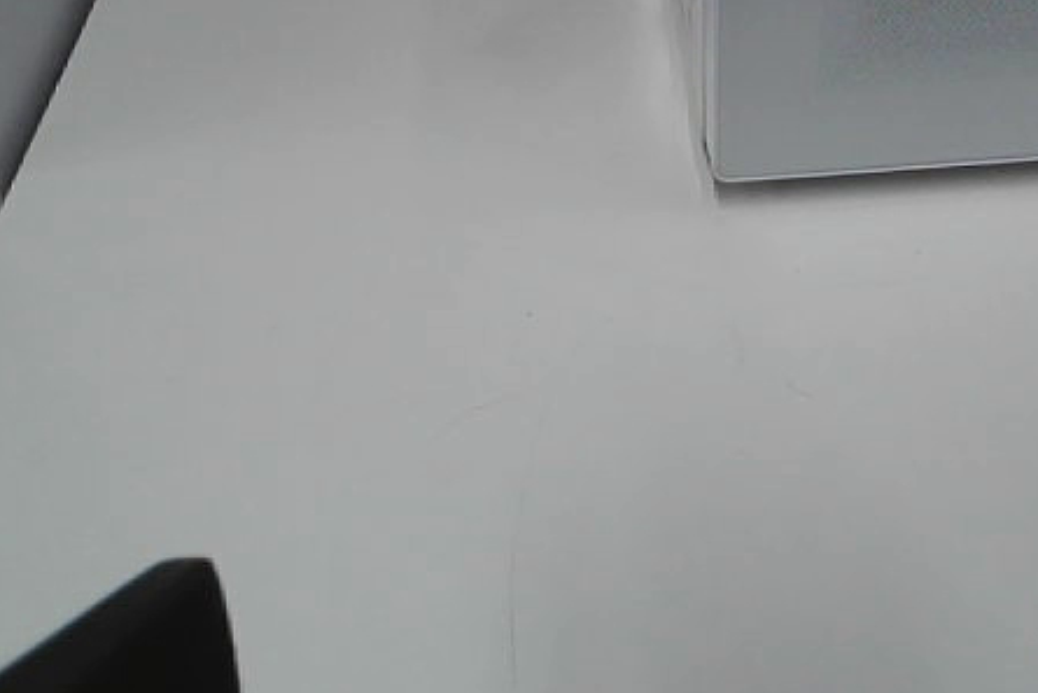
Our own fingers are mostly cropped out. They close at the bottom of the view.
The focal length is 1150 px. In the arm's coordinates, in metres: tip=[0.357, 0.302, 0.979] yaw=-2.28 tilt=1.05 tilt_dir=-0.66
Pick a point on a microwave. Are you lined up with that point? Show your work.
Microwave: at (892, 15)
Spot straight below the gripper: below the image
Gap right in the image ≈ 0.090 m
Gap up in the image ≈ 0.354 m
Image right, in the arm's axes = (cos(yaw), sin(yaw)) = (cos(-2.28), sin(-2.28)) = (-0.651, -0.759)
Image up, in the arm's axes = (-sin(yaw), cos(yaw)) = (0.759, -0.651)
Move = gap right × image right + gap up × image up = 0.090 × (-0.651, -0.759) + 0.354 × (0.759, -0.651) = (0.210, -0.299) m
Goal = tip + move = (0.357, 0.302) + (0.210, -0.299) = (0.567, 0.003) m
Distance to move = √(0.210² + (-0.299)²) = 0.365 m
Lined up (within 0.02 m)? 0.365 ≥ 0.02, so no
